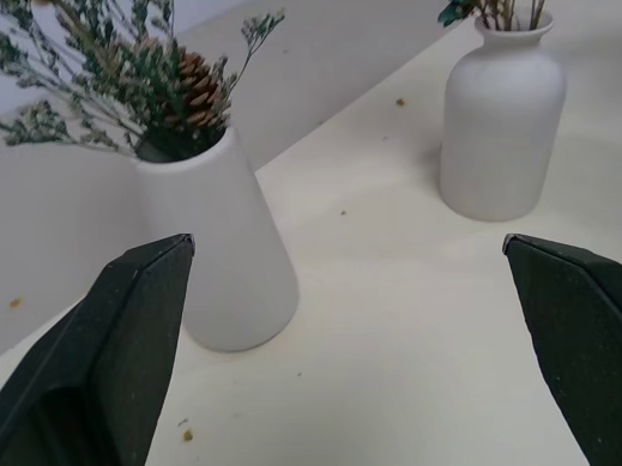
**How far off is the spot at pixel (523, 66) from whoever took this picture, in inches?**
11.0 in

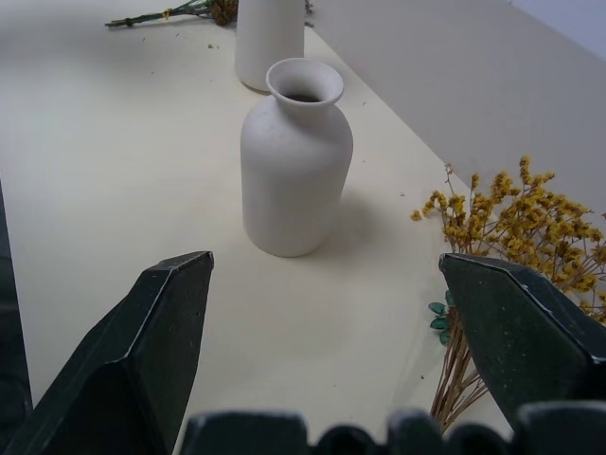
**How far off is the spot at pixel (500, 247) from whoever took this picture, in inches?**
12.0 in

